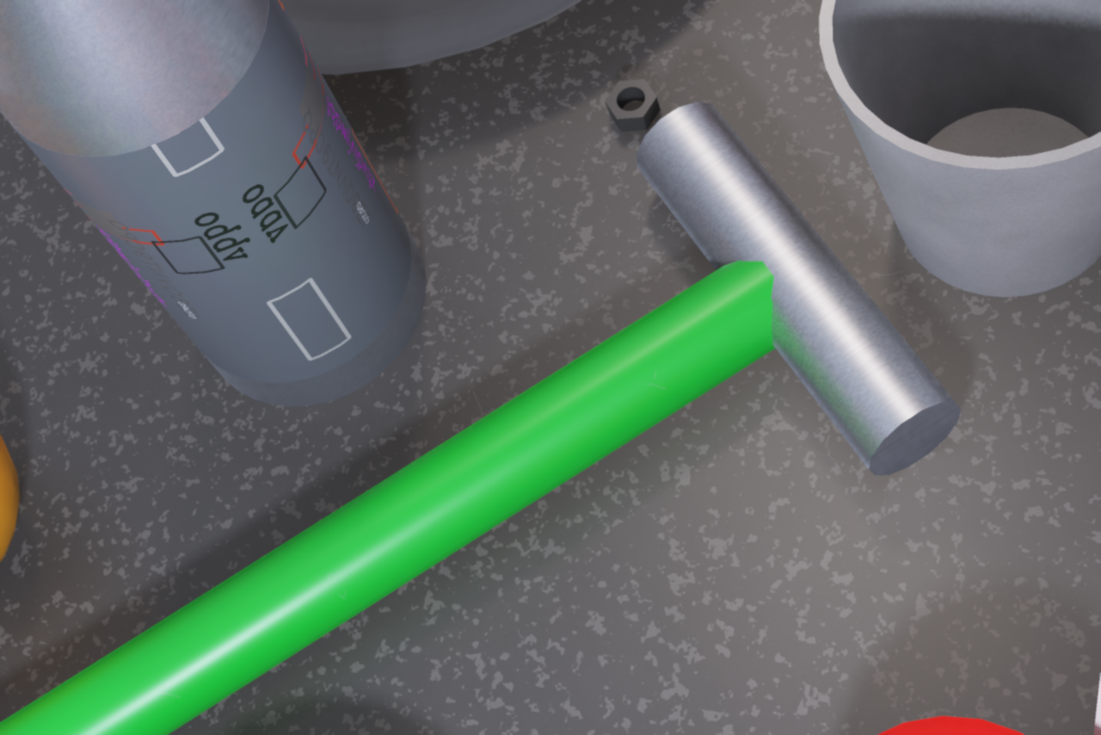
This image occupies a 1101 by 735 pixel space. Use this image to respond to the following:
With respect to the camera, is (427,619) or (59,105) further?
(427,619)

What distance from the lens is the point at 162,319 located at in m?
0.540

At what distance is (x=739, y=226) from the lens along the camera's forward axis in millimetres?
482

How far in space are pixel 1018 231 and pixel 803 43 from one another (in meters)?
0.115

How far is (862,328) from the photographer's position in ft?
1.513

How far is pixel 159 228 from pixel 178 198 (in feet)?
0.045

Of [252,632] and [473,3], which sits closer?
[252,632]

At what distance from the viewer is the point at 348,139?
46.7cm

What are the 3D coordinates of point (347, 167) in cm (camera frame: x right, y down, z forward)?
(-5.0, -4.9, 46.4)

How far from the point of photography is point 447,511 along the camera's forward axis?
18.39 inches

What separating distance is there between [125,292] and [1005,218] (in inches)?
10.02

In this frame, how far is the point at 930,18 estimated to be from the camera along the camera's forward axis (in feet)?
1.559

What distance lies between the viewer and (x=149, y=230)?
435 millimetres

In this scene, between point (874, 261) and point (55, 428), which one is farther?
point (55, 428)

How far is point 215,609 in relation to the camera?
1.529ft

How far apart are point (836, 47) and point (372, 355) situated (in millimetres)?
151

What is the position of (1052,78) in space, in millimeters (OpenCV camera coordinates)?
(130, -75, 491)
